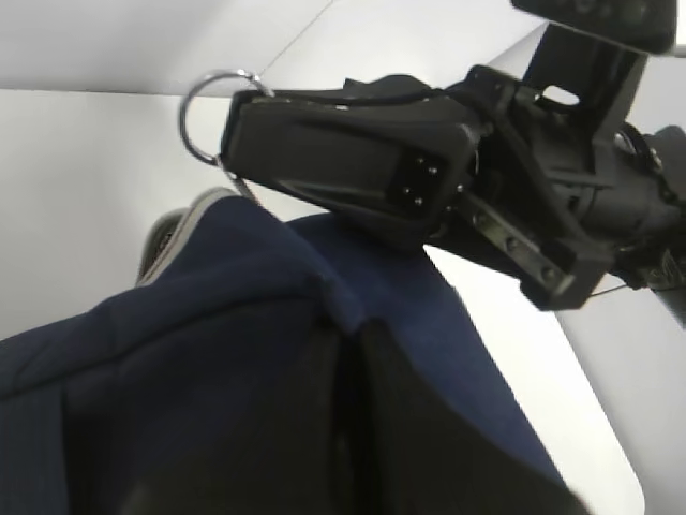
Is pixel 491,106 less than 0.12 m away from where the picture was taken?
no
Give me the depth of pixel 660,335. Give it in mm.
673 mm
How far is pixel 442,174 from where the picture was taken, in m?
0.175 m
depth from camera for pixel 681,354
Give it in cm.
66.2 cm
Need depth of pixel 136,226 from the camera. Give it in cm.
34.1 cm
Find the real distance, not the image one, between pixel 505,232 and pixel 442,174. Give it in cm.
2.8 cm
